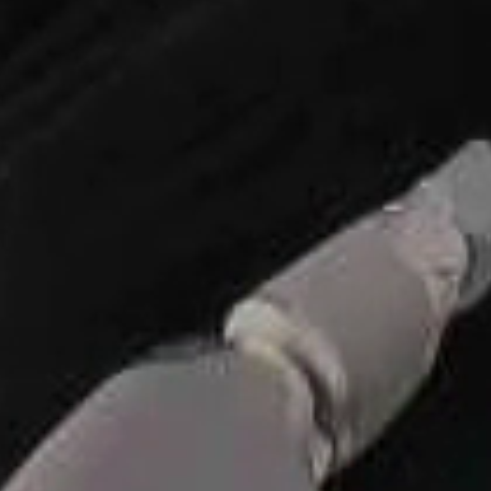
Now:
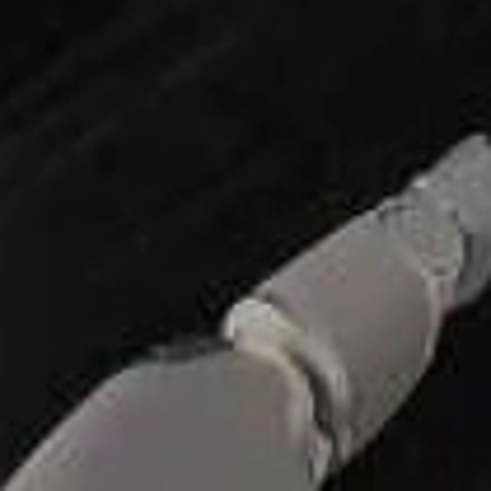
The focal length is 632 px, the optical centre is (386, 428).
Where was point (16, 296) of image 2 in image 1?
[6, 271]
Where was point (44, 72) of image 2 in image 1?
[27, 49]
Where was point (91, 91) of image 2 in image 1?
[74, 63]
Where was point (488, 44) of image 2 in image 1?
out of view
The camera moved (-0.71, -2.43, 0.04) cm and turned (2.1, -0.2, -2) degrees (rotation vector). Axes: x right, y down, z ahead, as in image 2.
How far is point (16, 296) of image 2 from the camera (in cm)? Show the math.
Match in image 1: (6, 271)
Lens distortion: too large to triangulate
Estimated depth ≈ 105.5 cm
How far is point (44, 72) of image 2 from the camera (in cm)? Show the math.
Match in image 1: (27, 49)
Lens distortion: too large to triangulate
Estimated depth ≈ 125.2 cm
